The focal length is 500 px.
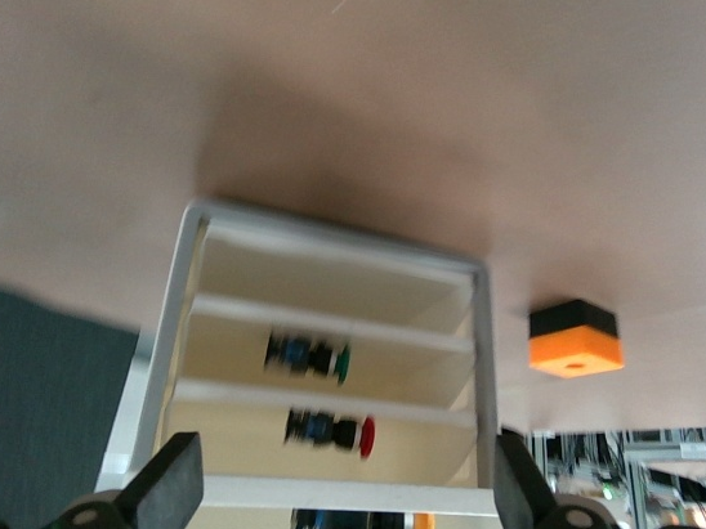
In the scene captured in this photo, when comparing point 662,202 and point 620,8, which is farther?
point 662,202

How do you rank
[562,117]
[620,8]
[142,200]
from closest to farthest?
[620,8] < [562,117] < [142,200]

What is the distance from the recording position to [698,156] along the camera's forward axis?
31.8 centimetres

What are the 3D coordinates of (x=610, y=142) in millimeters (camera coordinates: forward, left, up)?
(315, -167, 79)

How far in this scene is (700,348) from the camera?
644 mm

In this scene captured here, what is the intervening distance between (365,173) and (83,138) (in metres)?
0.209

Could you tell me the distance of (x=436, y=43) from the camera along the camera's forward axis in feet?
0.869

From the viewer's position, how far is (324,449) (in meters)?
0.443

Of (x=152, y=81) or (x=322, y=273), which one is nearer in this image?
(x=152, y=81)

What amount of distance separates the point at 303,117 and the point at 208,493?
0.853 feet

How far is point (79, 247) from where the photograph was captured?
553mm

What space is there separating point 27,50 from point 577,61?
0.316 metres

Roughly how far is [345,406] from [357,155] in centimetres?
19.5

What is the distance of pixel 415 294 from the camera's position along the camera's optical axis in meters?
0.507

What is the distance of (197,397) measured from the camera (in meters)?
0.366

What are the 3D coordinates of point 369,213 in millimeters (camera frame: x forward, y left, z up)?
(426, -14, 44)

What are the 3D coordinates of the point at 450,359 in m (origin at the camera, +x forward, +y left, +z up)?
(0.464, -0.092, -0.090)

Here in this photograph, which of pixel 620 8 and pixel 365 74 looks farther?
pixel 365 74

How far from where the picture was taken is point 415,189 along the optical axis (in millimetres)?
389

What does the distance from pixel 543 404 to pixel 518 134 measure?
89.6 centimetres

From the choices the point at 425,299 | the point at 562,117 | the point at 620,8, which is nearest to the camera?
the point at 620,8

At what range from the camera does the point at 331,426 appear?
434 millimetres

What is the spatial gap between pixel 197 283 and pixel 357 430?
0.613ft
